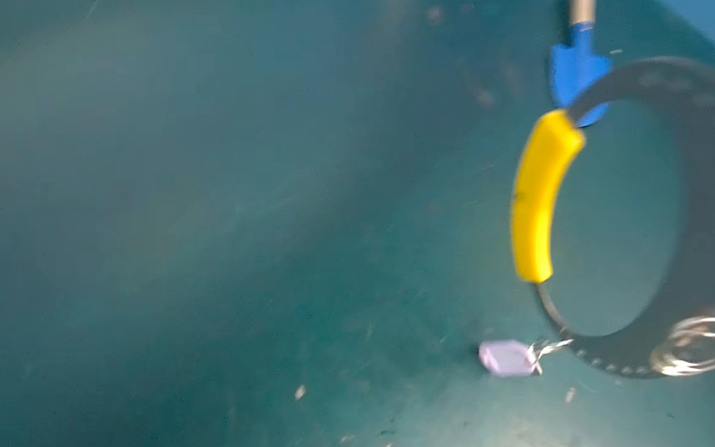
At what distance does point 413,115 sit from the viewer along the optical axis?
0.36m

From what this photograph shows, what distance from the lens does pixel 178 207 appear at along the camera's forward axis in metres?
0.29

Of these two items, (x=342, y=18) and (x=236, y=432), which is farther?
(x=342, y=18)

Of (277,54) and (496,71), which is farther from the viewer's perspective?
(496,71)

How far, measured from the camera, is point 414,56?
1.290ft

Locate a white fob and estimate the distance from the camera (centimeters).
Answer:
(506,359), 25.8 centimeters

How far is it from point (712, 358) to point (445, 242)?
192 millimetres

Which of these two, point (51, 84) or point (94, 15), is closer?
point (51, 84)

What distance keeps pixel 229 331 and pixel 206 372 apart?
25mm

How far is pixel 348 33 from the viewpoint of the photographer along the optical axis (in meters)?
0.39

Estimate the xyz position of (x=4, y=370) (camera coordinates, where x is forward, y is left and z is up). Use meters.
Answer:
(0.228, 0.187, -0.074)

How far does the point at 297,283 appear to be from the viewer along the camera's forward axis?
0.905 feet

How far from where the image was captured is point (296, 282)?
0.906 feet

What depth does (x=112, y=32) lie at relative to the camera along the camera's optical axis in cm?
34.6

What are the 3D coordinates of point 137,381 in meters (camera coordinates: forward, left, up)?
(0.235, 0.122, -0.084)

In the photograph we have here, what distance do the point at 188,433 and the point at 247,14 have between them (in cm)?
30.9

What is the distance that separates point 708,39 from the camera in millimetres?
504

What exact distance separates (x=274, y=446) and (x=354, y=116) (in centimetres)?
23.5
